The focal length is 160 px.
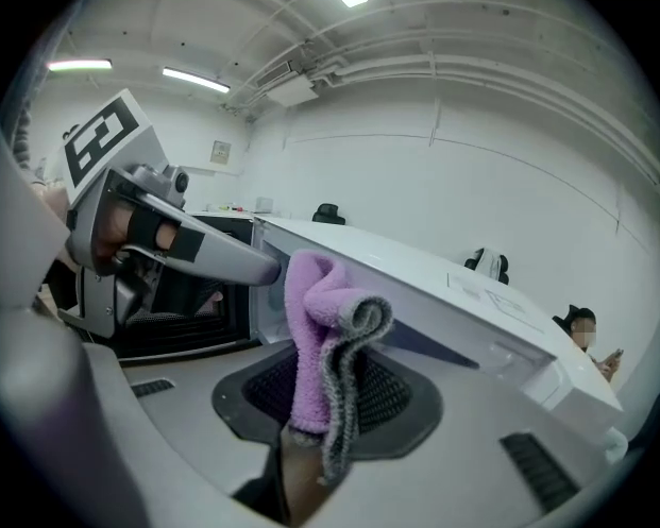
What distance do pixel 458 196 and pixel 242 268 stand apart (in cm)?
191.2

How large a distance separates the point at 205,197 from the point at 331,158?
3540 mm

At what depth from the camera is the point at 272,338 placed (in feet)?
0.895

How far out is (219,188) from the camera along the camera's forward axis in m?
3.617

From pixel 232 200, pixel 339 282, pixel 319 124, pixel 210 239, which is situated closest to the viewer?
pixel 210 239

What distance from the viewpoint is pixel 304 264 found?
4.67 inches

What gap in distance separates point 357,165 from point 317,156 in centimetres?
78.3

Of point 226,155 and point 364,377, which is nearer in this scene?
point 364,377

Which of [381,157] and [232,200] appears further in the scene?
[232,200]

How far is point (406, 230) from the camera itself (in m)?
1.637

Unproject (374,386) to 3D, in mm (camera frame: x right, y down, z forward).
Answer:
(25, 70, 78)

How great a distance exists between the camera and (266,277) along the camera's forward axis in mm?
106

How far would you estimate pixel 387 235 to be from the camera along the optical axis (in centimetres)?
177.2

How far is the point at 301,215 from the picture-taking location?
2.545 m

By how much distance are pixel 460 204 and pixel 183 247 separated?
1.922 metres

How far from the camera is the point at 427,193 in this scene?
1.457 metres

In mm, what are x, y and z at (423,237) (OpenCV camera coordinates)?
(987, -280, 1540)

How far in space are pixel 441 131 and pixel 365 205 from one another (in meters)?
1.266

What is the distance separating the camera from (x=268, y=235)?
0.221 metres

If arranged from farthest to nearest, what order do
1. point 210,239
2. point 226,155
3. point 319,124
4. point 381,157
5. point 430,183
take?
1. point 226,155
2. point 319,124
3. point 381,157
4. point 430,183
5. point 210,239

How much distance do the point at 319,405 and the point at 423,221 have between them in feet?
5.995

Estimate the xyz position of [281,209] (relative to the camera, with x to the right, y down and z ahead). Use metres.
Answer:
(-0.916, -1.012, 2.853)

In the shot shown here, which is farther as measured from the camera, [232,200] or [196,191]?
[232,200]
